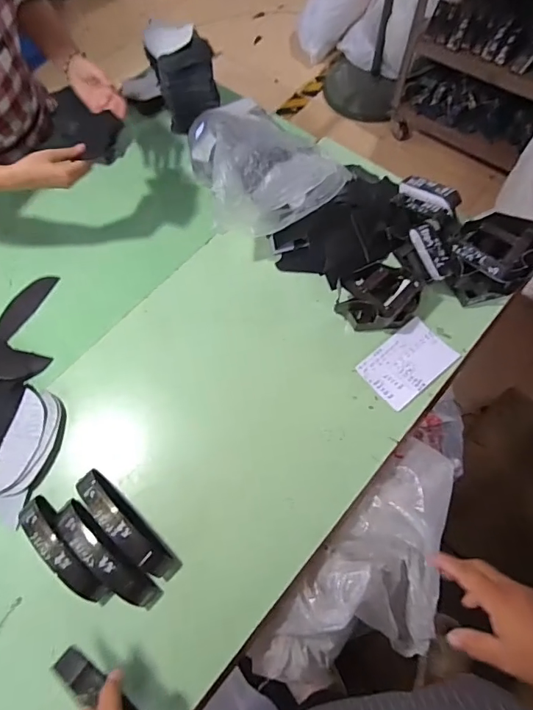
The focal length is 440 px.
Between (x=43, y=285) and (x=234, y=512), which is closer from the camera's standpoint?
(x=234, y=512)

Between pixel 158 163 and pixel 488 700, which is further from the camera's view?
pixel 158 163

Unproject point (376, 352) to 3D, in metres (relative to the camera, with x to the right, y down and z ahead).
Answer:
(0.193, -0.005, 0.793)

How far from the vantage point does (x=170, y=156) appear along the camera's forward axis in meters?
1.00

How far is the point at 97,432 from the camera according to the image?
74.0cm

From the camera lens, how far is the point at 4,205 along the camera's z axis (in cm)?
91.2

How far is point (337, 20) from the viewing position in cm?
193.1

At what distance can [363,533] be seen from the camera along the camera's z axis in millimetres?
716

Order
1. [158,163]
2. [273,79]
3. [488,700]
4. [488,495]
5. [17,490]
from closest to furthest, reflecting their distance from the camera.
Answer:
1. [488,700]
2. [17,490]
3. [158,163]
4. [488,495]
5. [273,79]

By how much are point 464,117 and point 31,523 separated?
1.96 m

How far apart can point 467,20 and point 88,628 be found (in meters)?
1.90

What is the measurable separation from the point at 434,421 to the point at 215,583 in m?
0.49

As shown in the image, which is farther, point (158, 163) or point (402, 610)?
point (158, 163)

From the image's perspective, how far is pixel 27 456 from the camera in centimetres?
72.0

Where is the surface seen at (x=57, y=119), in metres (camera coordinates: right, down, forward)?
(-0.470, -0.532, 0.951)

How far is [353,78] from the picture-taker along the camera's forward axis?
197.4 cm

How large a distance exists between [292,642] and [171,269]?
692mm

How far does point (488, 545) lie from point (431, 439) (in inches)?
28.12

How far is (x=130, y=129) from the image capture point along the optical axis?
1.01m

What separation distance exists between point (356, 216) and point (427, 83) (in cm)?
135.5

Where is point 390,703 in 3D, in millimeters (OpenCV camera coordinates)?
(149, 424, 566)

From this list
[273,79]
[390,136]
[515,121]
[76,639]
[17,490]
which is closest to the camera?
[76,639]

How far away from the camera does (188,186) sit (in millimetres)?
955
